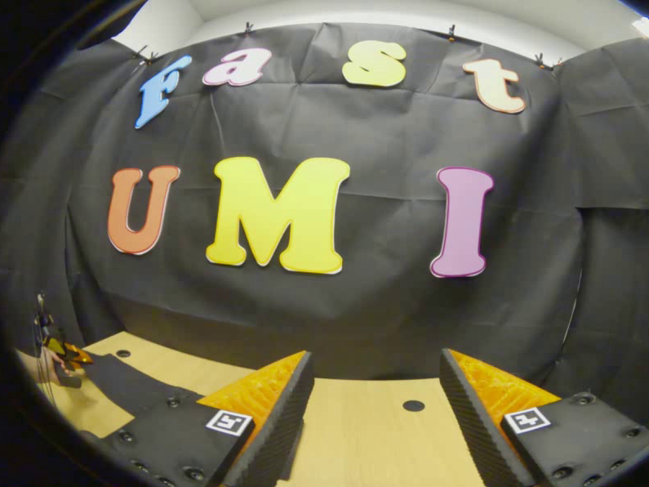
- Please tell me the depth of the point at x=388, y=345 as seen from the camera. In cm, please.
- about 60.7 centimetres
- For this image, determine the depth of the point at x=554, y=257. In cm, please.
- about 51.9 centimetres
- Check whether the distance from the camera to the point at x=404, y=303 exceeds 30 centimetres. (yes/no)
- yes
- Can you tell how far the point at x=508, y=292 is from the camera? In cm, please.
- about 56.3 centimetres
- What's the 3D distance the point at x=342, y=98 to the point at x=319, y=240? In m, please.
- about 0.436 metres
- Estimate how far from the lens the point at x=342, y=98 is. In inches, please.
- about 23.7 inches
